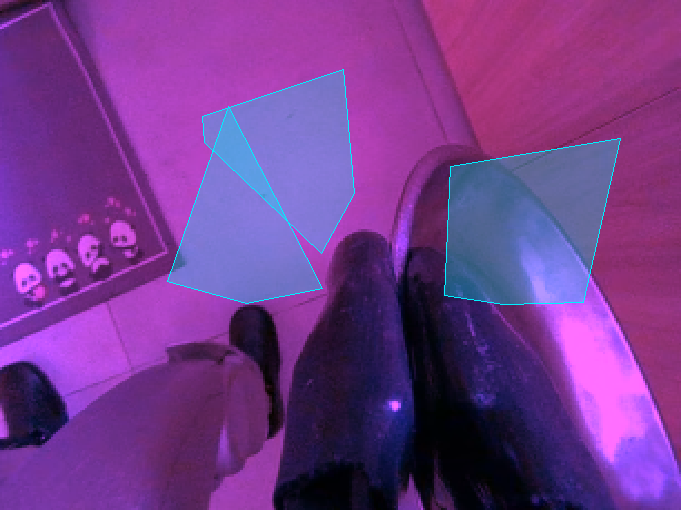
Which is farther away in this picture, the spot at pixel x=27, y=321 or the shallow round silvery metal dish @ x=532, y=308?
The spot at pixel x=27, y=321
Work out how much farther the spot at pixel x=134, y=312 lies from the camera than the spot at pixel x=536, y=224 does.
43.4 centimetres
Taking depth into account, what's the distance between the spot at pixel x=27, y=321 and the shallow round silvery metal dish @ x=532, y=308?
69.1 centimetres
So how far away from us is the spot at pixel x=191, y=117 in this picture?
64.7 centimetres
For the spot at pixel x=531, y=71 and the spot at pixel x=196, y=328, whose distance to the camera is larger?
The spot at pixel x=196, y=328
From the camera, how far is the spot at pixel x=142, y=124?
64.1 centimetres
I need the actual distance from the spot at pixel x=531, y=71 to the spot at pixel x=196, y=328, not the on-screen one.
55.7 centimetres
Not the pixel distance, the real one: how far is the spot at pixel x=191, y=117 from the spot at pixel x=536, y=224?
58.0 centimetres
